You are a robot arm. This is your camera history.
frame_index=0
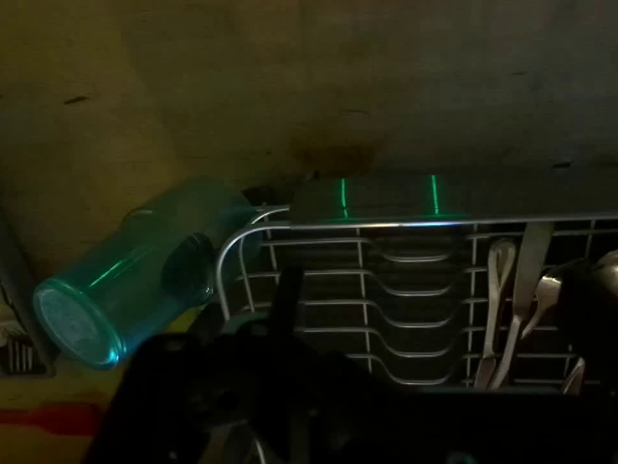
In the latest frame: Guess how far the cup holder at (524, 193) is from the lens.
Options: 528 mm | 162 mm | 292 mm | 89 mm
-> 292 mm
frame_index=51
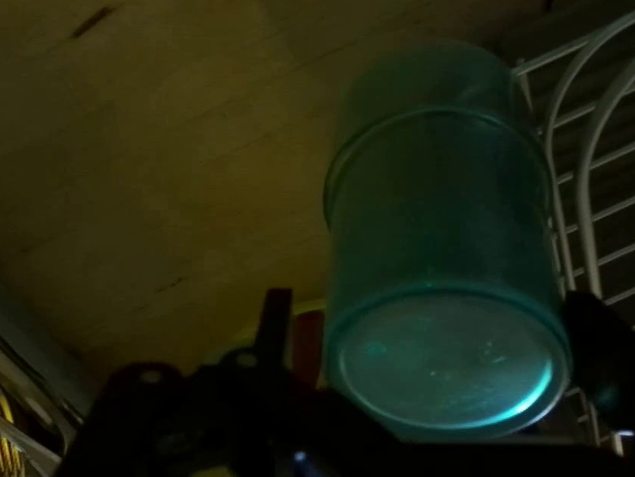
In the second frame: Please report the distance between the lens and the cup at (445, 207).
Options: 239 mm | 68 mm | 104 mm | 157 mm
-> 157 mm
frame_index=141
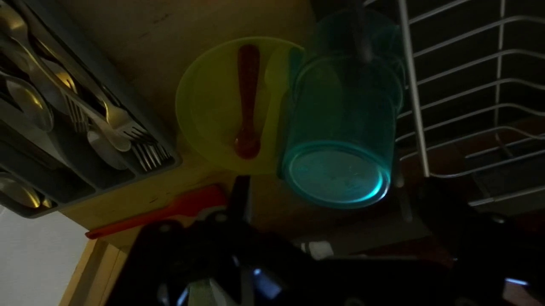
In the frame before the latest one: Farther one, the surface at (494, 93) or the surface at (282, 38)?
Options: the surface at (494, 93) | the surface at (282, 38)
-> the surface at (282, 38)
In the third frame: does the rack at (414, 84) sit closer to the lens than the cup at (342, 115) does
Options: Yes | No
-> No
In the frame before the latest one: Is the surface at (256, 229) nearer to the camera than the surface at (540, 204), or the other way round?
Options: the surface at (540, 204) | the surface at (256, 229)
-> the surface at (540, 204)
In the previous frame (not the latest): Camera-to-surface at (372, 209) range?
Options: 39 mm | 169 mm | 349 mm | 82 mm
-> 169 mm
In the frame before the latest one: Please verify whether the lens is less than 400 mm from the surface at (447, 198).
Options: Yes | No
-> Yes
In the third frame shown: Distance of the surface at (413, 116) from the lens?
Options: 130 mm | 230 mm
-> 230 mm
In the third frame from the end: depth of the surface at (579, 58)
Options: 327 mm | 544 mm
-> 327 mm
